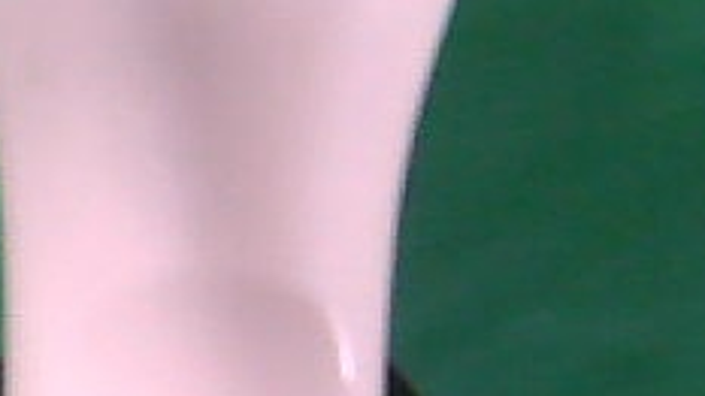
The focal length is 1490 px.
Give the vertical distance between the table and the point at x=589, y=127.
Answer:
0.000 m
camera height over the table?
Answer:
0.190 m
